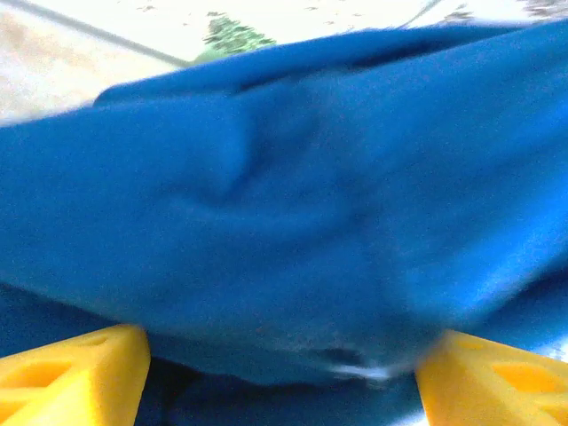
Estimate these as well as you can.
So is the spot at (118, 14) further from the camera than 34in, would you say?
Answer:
no
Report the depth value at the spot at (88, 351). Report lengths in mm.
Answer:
74
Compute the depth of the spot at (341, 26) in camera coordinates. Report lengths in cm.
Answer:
65.4
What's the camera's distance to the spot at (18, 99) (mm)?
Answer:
343
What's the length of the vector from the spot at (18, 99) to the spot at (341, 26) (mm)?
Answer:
546
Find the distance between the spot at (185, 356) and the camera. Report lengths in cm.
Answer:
9.3
